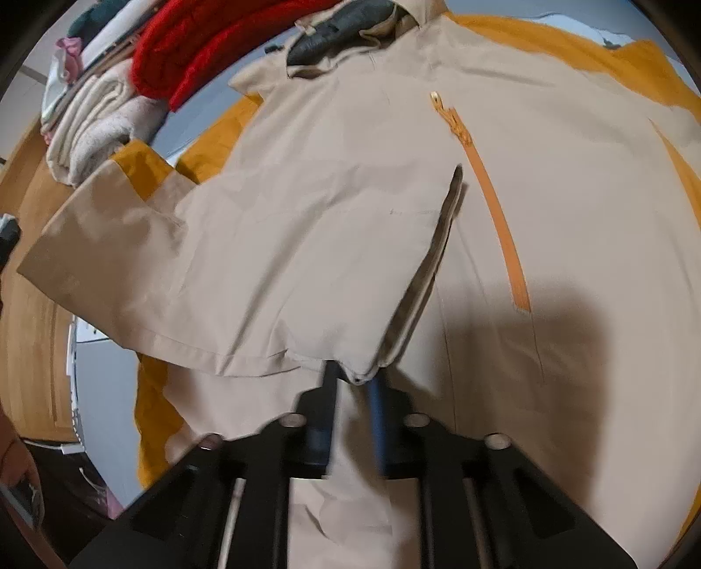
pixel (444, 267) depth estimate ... 0.116 meters
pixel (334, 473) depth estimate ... 0.115 meters
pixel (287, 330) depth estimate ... 0.137 meters
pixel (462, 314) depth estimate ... 0.109 meters
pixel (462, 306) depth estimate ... 0.110 meters
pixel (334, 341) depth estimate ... 0.116 meters
